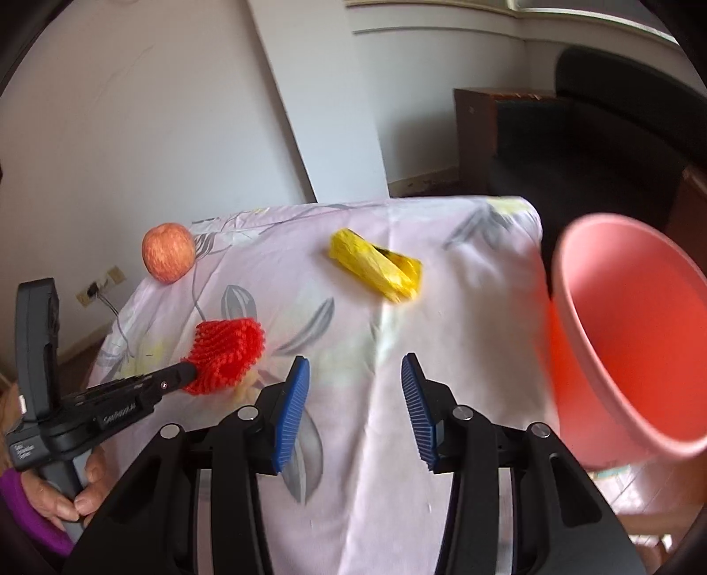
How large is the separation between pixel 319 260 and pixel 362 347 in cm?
11.1

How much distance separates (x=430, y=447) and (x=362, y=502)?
0.281 ft

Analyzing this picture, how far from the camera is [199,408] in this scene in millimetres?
179

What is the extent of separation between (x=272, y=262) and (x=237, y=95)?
824 millimetres

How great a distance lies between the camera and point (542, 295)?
0.167 meters

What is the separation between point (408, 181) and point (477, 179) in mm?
493

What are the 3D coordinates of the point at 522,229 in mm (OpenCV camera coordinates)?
(155, -57, 212)

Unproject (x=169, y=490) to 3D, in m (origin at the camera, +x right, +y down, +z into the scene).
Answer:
(-0.046, 0.049, 0.041)

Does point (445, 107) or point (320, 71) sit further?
point (445, 107)

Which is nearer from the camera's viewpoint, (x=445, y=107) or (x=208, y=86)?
(x=208, y=86)

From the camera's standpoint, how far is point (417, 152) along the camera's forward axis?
1.143m

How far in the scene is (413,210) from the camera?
0.267 m

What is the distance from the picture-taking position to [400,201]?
0.276 m

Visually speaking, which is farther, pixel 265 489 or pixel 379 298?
pixel 379 298

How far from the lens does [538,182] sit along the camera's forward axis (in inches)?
21.19

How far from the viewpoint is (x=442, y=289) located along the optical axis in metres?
0.208

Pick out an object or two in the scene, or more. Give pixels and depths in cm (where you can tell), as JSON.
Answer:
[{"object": "wooden side table", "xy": [477, 137], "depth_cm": 67.9}, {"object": "pink bucket", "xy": [632, 335]}, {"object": "yellow wrapper", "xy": [375, 265], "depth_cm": 20.7}]

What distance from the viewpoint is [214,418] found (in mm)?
171
